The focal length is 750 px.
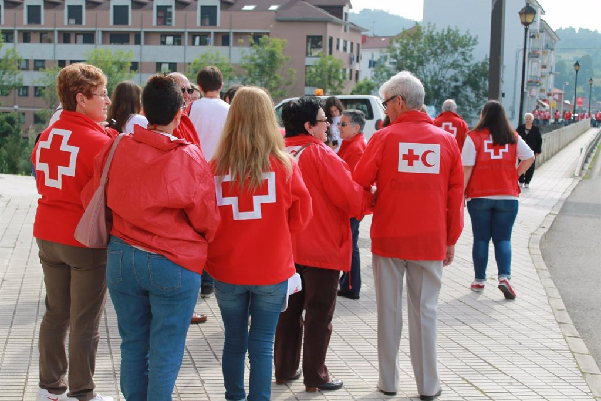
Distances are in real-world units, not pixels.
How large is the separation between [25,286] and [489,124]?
4.89 meters

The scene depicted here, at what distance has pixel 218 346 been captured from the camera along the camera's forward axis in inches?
224

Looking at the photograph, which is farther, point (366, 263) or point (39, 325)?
point (366, 263)

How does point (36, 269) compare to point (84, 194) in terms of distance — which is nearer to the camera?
point (84, 194)

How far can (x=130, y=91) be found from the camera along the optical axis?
18.1 ft

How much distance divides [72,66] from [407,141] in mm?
2052

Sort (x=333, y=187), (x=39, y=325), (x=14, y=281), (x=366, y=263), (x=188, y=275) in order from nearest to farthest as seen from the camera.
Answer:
1. (x=188, y=275)
2. (x=333, y=187)
3. (x=39, y=325)
4. (x=14, y=281)
5. (x=366, y=263)

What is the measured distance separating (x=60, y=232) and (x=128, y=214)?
2.31ft

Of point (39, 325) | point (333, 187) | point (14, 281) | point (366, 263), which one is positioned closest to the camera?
point (333, 187)

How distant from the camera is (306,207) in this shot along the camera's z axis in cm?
404

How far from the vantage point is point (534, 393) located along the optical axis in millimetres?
5098

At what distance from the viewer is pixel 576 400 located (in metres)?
5.02

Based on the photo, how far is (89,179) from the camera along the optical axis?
4039 mm

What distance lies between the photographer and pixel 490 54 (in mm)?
12555

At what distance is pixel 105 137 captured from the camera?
161 inches

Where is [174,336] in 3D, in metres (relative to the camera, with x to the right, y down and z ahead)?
(-0.61, 0.66, 3.63)

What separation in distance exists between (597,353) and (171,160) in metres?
4.44

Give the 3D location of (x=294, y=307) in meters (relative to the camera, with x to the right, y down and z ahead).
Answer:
(-0.04, 0.70, 4.90)

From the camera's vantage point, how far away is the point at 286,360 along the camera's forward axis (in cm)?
497

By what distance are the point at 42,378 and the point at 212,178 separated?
1.70 meters

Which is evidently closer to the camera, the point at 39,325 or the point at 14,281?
the point at 39,325

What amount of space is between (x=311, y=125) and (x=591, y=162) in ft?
107

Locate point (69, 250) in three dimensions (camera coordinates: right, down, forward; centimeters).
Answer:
(-124, 27, 402)
